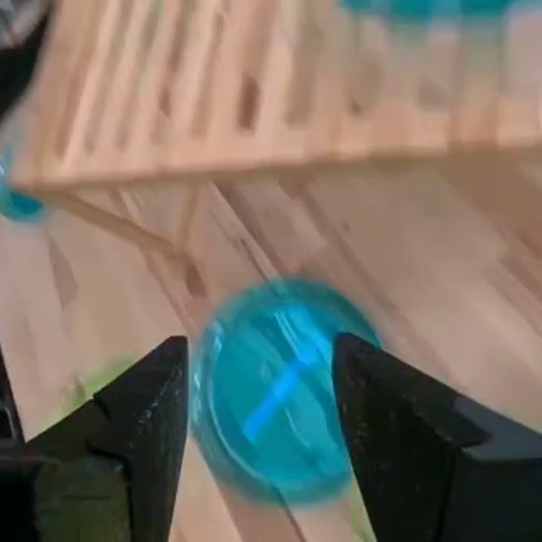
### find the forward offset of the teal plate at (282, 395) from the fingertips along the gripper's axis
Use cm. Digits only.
20.7

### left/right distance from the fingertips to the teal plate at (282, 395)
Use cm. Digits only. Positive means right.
3.6

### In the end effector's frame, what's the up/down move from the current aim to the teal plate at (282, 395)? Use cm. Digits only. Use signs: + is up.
-15.3

